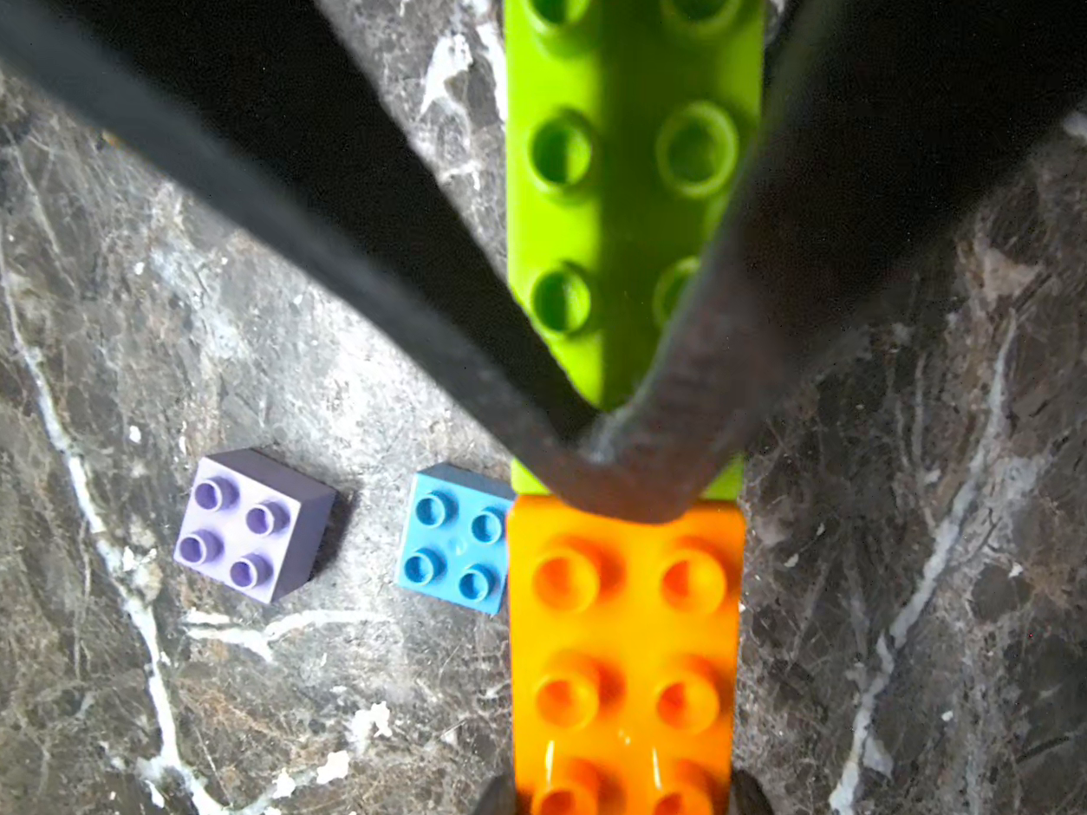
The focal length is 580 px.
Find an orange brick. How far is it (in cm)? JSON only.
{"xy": [621, 595], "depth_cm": 8.0}
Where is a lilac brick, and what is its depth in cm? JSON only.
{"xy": [257, 511], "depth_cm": 16.7}
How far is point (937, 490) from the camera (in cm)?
17.1
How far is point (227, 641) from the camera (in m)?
0.197
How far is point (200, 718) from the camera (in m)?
0.202
